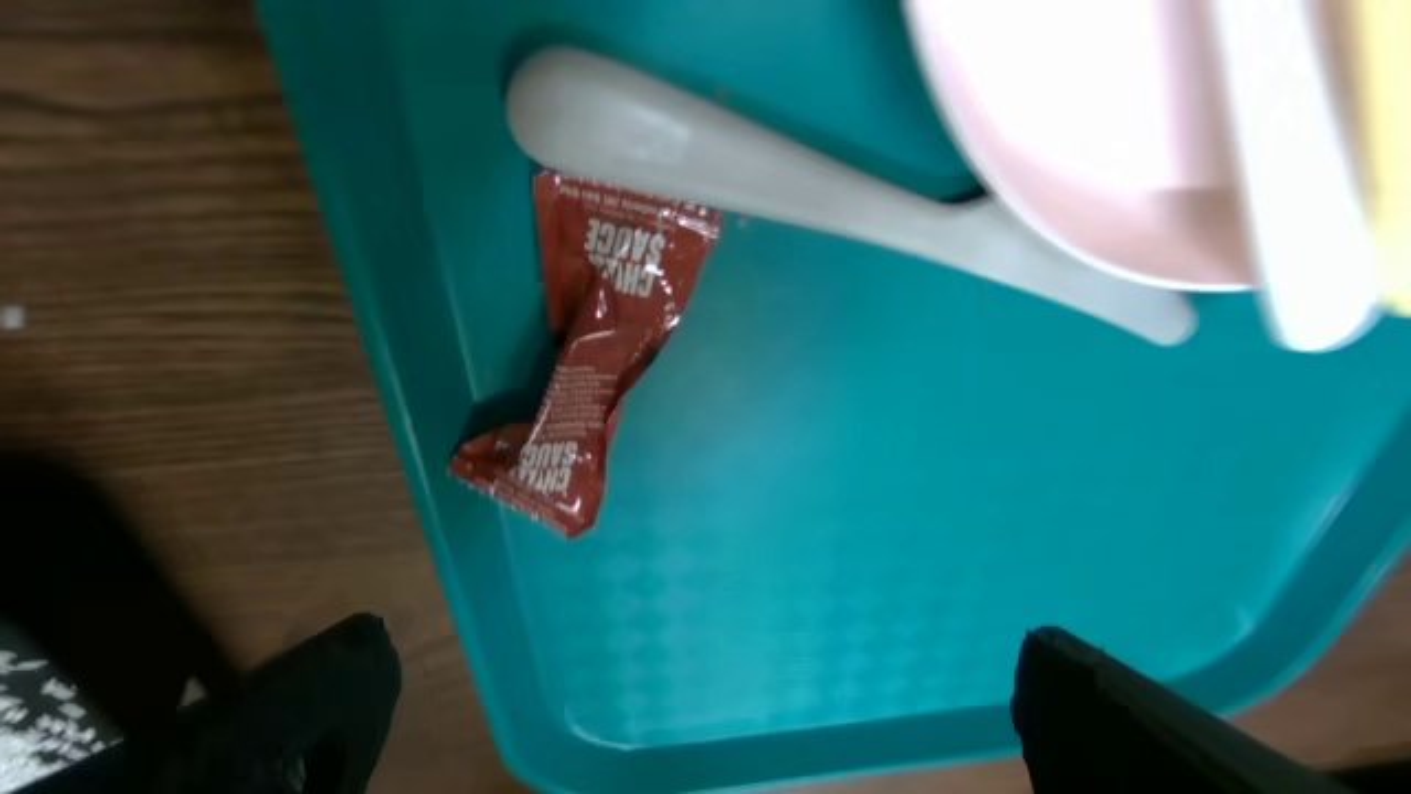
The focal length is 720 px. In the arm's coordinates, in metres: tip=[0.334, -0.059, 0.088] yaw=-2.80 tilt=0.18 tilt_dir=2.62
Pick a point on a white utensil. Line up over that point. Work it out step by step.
White utensil: pixel (1310, 230)
Going straight down, the gripper lands at: (662, 346)
Error right in the image: about 0.128 m
Error up in the image: about 0.031 m
Image right, in the arm's axes = (cos(yaw), sin(yaw)) = (cos(-2.80), sin(-2.80)) = (-0.942, -0.335)
Image up, in the arm's axes = (-sin(yaw), cos(yaw)) = (0.335, -0.942)
Move = error right * image right + error up * image up = 0.128 * (-0.942, -0.335) + 0.031 * (0.335, -0.942) = (-0.110, -0.072) m
New position = tip + move = (0.334, -0.059) + (-0.110, -0.072) = (0.224, -0.131) m
Distance to move = sqrt((-0.110)^2 + (-0.072)^2) = 0.131 m
Lined up before moving (within 0.02 m)? 0.131 >= 0.02, so no
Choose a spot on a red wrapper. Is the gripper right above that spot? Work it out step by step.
Red wrapper: pixel (625, 241)
Going straight down, the gripper lands at: (662, 346)
Error right in the image: about -0.007 m
Error up in the image: about 0.026 m
Image right, in the arm's axes = (cos(yaw), sin(yaw)) = (cos(-2.80), sin(-2.80)) = (-0.942, -0.335)
Image up, in the arm's axes = (-sin(yaw), cos(yaw)) = (0.335, -0.942)
Move = error right * image right + error up * image up = -0.007 * (-0.942, -0.335) + 0.026 * (0.335, -0.942) = (0.015, -0.022) m
New position = tip + move = (0.334, -0.059) + (0.015, -0.022) = (0.349, -0.081) m
Distance to move = sqrt(0.015^2 + (-0.022)^2) = 0.027 m
Lined up (within 0.02 m)? 0.027 >= 0.02, so no
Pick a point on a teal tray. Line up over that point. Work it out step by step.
Teal tray: pixel (929, 470)
Going straight down, the gripper lands at: (662, 346)
Error right in the image: about 0.077 m
Error up in the image: about -0.052 m
Image right, in the arm's axes = (cos(yaw), sin(yaw)) = (cos(-2.80), sin(-2.80)) = (-0.942, -0.335)
Image up, in the arm's axes = (-sin(yaw), cos(yaw)) = (0.335, -0.942)
Move = error right * image right + error up * image up = 0.077 * (-0.942, -0.335) + (-0.052) * (0.335, -0.942) = (-0.090, 0.023) m
New position = tip + move = (0.334, -0.059) + (-0.090, 0.023) = (0.244, -0.036) m
Distance to move = sqrt((-0.090)^2 + 0.023^2) = 0.093 m
Lined up before moving (within 0.02 m)? 0.093 >= 0.02, so no
